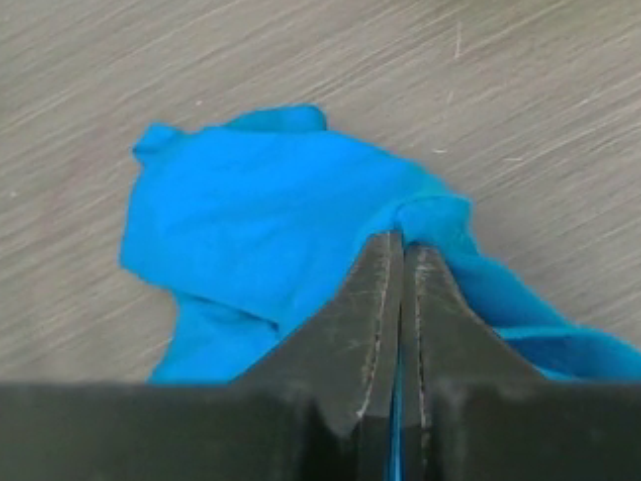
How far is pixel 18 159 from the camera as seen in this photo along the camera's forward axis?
23.69 inches

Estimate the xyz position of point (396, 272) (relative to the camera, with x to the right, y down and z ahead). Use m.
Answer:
(0.012, 0.005, 0.125)

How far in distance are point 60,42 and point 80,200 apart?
137mm

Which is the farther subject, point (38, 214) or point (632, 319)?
point (38, 214)

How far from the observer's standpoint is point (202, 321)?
48.9cm

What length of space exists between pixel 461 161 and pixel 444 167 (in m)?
0.012

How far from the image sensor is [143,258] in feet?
1.686

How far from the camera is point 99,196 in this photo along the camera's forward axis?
57.0cm

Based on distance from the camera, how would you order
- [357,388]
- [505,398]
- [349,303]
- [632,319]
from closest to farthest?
[505,398] < [357,388] < [349,303] < [632,319]

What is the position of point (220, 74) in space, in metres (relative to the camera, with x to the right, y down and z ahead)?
(-0.071, -0.121, 0.564)

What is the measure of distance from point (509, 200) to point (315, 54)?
0.176 metres

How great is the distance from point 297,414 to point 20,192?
59.4 centimetres

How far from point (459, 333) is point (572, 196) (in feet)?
1.280

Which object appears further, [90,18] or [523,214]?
[90,18]

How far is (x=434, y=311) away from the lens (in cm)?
10.5

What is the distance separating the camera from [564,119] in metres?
0.474

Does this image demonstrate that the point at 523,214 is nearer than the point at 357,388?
No

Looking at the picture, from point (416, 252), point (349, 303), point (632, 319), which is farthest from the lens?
point (632, 319)

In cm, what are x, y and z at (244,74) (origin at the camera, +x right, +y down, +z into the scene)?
(-5.4, -12.0, 55.8)

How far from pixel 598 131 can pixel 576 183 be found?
3.7 cm

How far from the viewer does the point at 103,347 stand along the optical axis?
539 millimetres

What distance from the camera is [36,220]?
58.3cm

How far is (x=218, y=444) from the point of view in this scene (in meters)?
0.034
